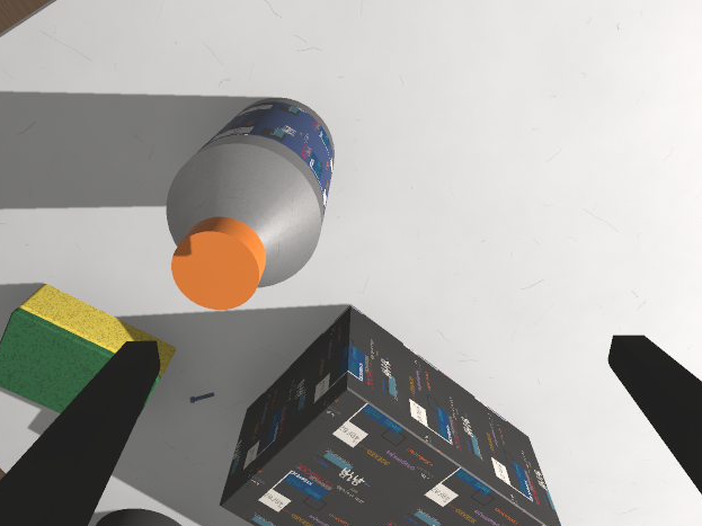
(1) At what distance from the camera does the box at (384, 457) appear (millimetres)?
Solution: approx. 311 mm
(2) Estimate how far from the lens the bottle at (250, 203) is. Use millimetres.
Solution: approx. 199 mm
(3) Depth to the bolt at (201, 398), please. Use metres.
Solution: approx. 0.402 m
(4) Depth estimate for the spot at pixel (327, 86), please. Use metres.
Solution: approx. 0.305 m
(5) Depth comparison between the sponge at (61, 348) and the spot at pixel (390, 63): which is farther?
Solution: the sponge at (61, 348)
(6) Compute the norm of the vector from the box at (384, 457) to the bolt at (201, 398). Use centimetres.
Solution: approx. 15.9 cm
